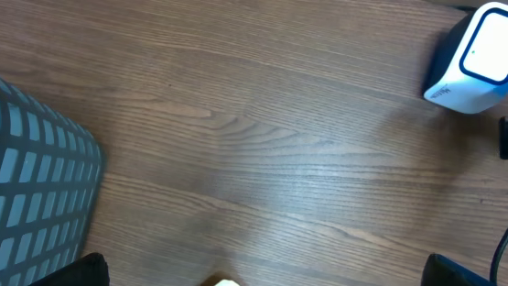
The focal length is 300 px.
forward reach from fingertips to the grey gridded bin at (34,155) - 5.9 inches
L/R of the grey gridded bin w.r.t. gripper - Left
